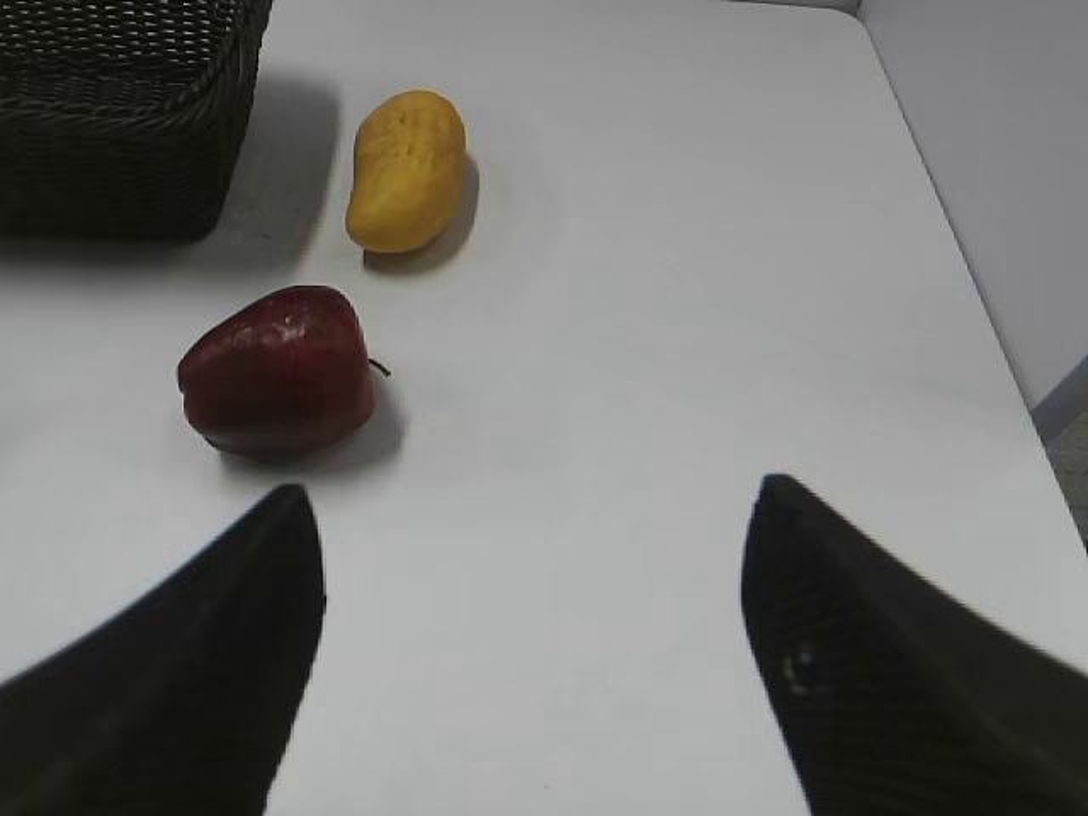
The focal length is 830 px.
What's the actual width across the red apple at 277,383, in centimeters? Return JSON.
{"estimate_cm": 7.8}

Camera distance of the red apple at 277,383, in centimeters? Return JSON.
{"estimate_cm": 34.1}

